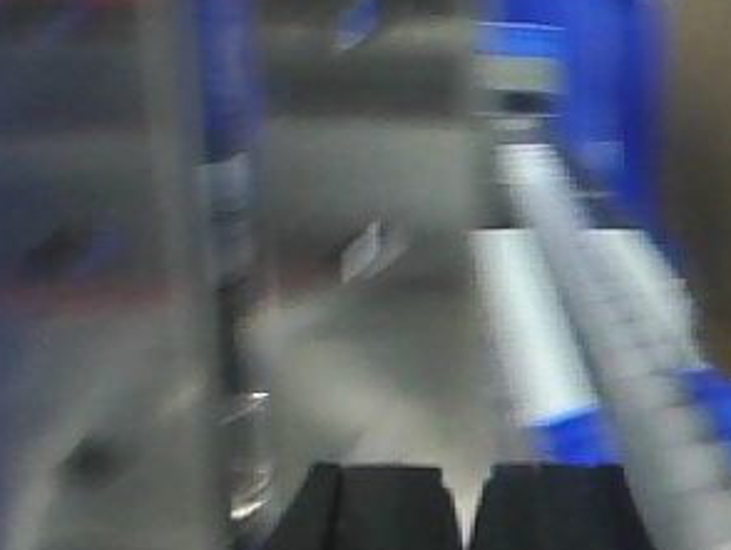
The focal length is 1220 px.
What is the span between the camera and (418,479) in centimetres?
11.0

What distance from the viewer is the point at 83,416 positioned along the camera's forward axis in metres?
0.28

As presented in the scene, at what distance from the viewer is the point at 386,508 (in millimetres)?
106

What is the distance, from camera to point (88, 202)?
25.8 cm

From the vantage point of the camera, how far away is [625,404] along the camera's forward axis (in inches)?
19.41

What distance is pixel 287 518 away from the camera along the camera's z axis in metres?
0.11

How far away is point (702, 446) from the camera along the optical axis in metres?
0.45

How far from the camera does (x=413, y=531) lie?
0.10 metres

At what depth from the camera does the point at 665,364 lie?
0.53 meters

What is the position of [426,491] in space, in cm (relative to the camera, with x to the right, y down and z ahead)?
(0.5, 1.9, 10.9)
